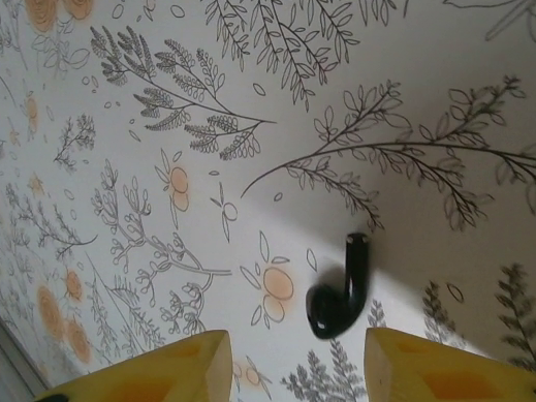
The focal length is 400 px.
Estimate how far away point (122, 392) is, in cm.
6.9
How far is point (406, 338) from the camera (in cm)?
8.3
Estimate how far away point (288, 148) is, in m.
0.122
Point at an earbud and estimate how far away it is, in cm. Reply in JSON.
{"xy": [333, 311], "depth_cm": 11.2}
